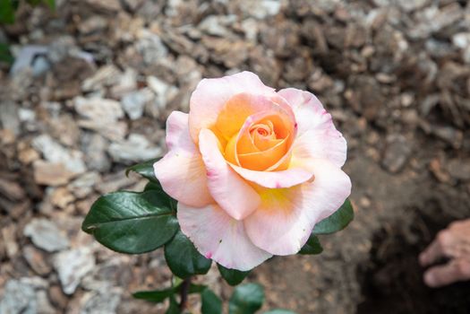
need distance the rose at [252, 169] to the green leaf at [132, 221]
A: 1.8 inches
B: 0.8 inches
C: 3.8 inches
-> C: 3.8 inches
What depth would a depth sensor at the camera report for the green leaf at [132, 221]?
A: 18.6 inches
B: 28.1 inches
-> A: 18.6 inches
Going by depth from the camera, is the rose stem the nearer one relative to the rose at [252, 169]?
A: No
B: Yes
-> A: No
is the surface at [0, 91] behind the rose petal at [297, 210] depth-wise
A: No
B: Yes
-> B: Yes
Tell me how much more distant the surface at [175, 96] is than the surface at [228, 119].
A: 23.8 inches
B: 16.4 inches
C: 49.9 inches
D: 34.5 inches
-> B: 16.4 inches
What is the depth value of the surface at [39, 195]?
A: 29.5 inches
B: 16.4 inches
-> A: 29.5 inches
